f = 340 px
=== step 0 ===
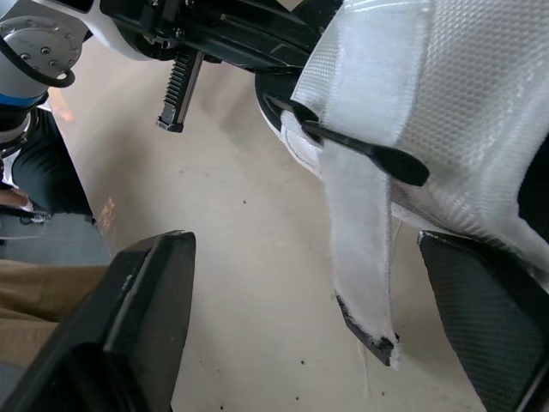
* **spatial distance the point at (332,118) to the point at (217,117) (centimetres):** 15.1
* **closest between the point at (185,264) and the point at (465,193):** point at (465,193)
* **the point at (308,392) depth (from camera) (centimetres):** 12.8
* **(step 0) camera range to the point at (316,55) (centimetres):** 9.5
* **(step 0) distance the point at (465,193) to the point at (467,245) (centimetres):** 1.4
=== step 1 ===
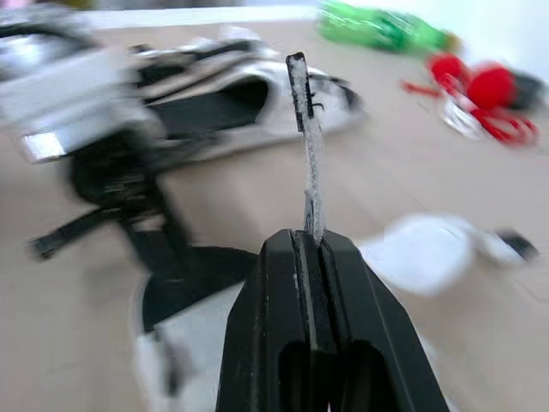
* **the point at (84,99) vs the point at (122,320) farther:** point at (122,320)
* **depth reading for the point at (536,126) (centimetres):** 44.5
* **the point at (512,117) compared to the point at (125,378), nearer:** point at (125,378)
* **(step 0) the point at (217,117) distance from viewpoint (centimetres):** 21.9
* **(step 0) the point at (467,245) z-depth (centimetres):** 7.5
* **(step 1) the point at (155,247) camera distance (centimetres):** 18.8
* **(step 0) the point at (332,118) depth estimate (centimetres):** 8.3
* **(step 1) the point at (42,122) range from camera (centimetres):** 12.9
